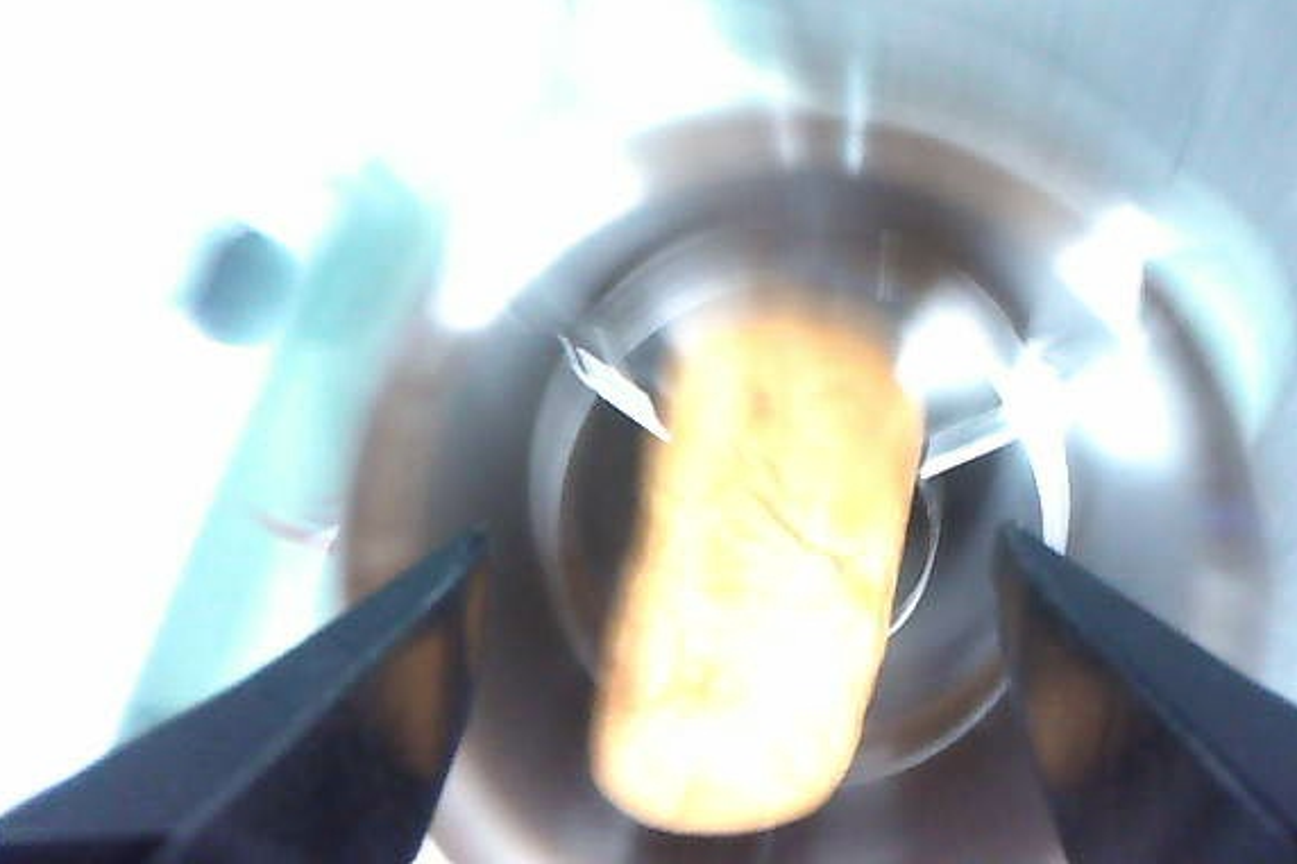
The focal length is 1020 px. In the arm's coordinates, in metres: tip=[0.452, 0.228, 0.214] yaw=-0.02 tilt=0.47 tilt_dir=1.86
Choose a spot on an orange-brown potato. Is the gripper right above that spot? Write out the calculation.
Orange-brown potato: at (758, 558)
Going straight down, the gripper lands at: (784, 519)
Error right in the image ≈ -0.004 m
Error up in the image ≈ -0.007 m
Image right, in the arm's axes = (cos(yaw), sin(yaw)) = (cos(-0.02), sin(-0.02)) = (1.000, -0.020)
Image up, in the arm's axes = (-sin(yaw), cos(yaw)) = (0.020, 1.000)
Move = error right * image right + error up * image up = -0.004 * (1.000, -0.020) + (-0.007) * (0.020, 1.000) = (-0.004, -0.007) m
New position = tip + move = (0.452, 0.228) + (-0.004, -0.007) = (0.448, 0.221) m
Distance to move = sqrt((-0.004)^2 + (-0.007)^2) = 0.008 m
Lined up (within 0.02 m)? 0.008 < 0.02, so yes
